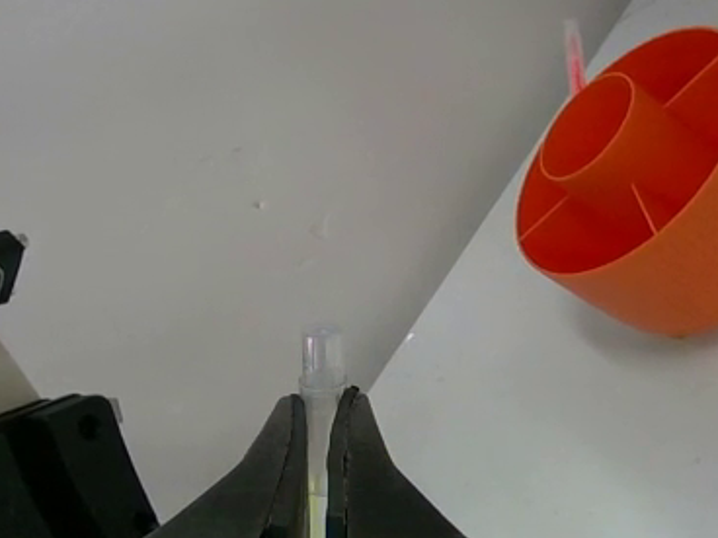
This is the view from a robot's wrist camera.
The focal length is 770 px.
the depth at point 666,258? -> 34.9 centimetres
Tell me which of point 389,229 and point 118,455 is more distant from the lens. -> point 389,229
What's the distance between point 118,455 and point 666,258? -> 25.1 centimetres
nearer the camera? point 609,73 or point 398,178 -> point 609,73
